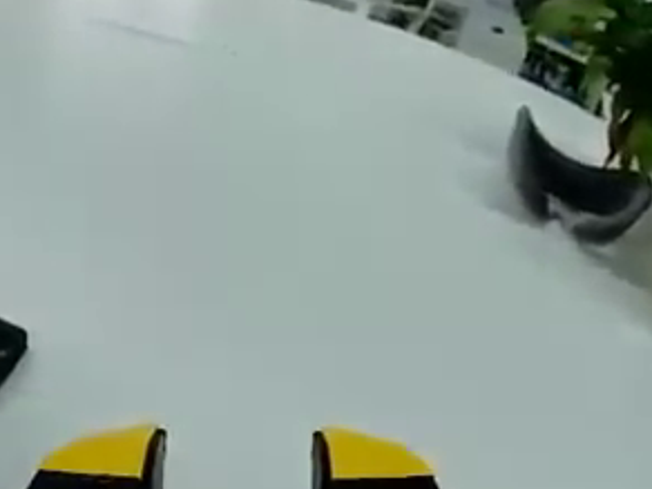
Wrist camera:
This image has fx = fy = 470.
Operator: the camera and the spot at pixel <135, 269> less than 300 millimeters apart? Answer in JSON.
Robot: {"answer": true}
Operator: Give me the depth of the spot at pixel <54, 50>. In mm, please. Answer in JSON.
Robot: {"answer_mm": 463}
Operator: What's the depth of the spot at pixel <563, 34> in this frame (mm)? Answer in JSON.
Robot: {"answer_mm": 475}
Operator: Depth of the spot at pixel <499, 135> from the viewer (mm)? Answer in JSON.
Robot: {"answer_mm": 607}
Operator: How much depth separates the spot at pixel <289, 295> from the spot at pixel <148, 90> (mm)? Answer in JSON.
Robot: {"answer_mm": 157}
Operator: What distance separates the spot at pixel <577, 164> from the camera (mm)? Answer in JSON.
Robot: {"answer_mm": 464}
